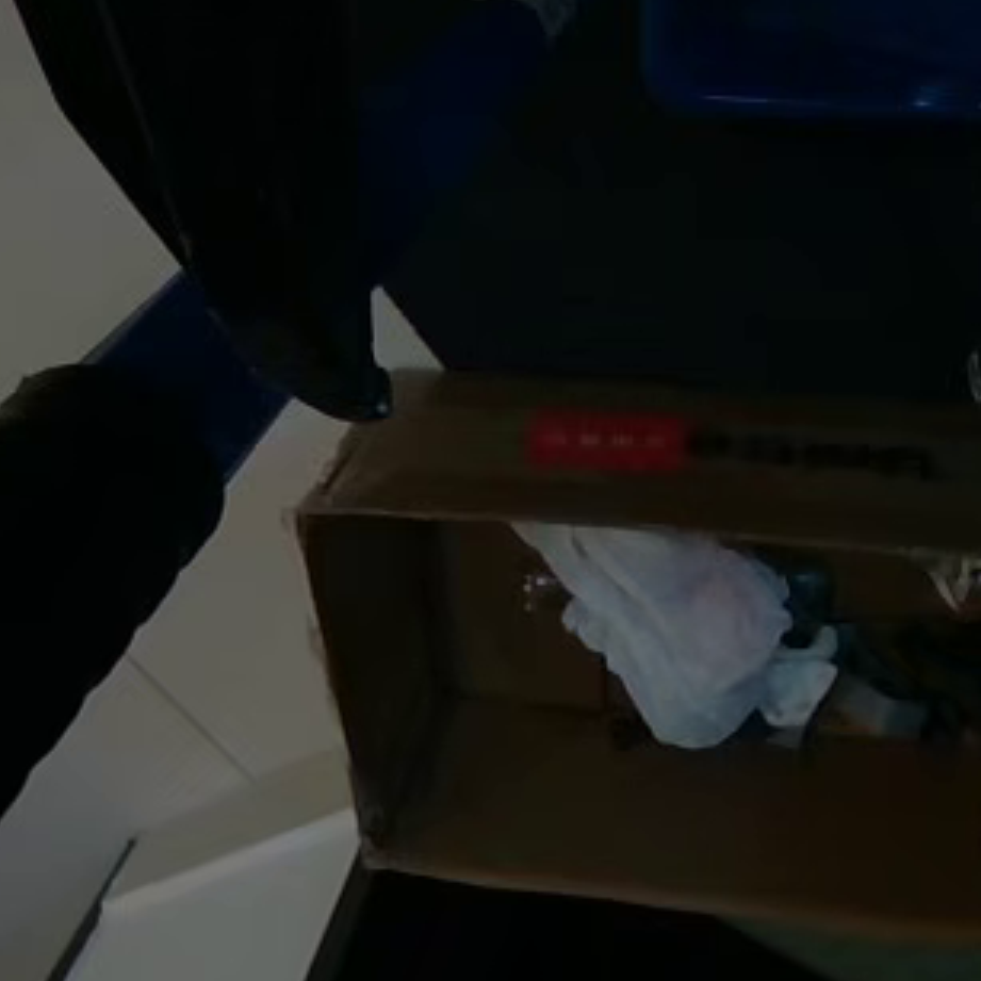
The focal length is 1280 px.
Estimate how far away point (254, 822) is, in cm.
96.1
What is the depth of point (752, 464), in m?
0.660
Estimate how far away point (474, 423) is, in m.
0.699
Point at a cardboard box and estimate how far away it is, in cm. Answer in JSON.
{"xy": [493, 771], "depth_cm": 84.1}
